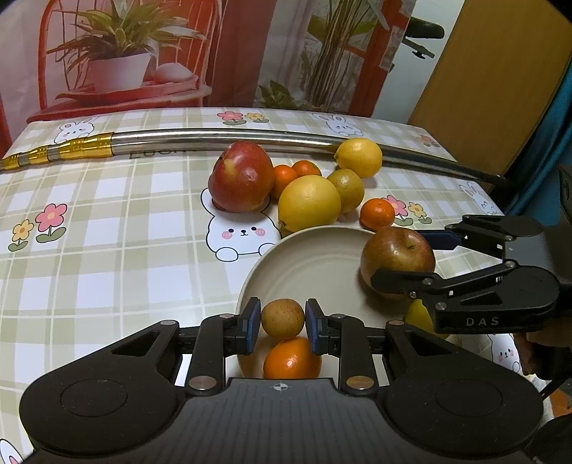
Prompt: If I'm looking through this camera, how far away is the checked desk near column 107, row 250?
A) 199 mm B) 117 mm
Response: A

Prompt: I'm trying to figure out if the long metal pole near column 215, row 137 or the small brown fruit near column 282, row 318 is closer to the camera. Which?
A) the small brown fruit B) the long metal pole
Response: A

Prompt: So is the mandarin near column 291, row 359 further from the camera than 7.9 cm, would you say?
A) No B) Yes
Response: B

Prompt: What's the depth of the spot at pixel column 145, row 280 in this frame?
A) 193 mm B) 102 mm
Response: A

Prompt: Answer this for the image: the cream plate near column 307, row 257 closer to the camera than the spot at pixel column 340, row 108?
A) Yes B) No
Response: A

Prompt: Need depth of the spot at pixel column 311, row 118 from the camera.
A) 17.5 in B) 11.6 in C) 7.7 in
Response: A

